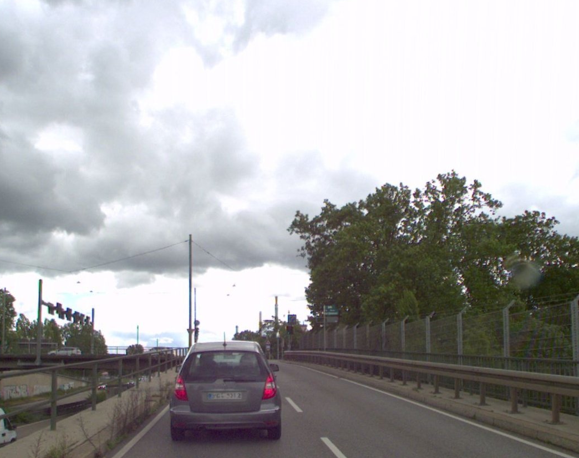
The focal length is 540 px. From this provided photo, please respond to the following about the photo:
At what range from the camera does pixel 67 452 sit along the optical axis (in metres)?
5.42

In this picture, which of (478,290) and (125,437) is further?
(478,290)

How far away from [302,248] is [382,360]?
25.7 metres

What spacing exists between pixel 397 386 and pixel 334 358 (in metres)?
15.4

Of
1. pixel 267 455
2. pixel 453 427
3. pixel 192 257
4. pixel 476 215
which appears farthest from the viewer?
pixel 192 257

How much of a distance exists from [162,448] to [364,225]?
3119 centimetres

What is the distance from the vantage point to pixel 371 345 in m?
24.2

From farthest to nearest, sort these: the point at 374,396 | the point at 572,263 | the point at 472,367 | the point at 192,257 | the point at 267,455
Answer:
the point at 572,263 → the point at 192,257 → the point at 374,396 → the point at 472,367 → the point at 267,455

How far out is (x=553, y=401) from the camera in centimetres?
908

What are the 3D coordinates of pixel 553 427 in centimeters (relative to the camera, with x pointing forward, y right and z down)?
(843, 410, 306)

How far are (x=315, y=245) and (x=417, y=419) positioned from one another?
37.5 m

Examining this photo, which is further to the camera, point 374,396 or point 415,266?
point 415,266

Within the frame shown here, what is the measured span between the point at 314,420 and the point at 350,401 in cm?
339

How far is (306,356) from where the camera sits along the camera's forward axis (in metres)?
40.9

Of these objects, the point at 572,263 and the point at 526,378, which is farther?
the point at 572,263

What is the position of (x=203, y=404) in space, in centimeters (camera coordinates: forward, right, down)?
(756, -126, 255)

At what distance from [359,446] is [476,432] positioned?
95.1 inches

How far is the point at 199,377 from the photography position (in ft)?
25.3

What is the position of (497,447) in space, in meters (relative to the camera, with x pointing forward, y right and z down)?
(7.52, 2.95, 3.05)

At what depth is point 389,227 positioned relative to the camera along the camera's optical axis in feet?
137

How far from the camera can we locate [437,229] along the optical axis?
40628 mm

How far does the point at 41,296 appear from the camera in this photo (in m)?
53.0

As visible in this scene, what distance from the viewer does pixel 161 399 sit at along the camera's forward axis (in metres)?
12.4
